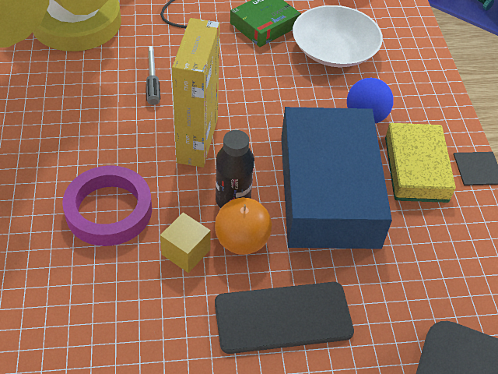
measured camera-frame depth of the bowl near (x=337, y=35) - 43.6 in.
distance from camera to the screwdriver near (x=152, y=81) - 39.4 in.
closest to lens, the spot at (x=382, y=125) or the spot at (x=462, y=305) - The spot at (x=462, y=305).
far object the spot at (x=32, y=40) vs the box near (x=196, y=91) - The spot at (x=32, y=40).
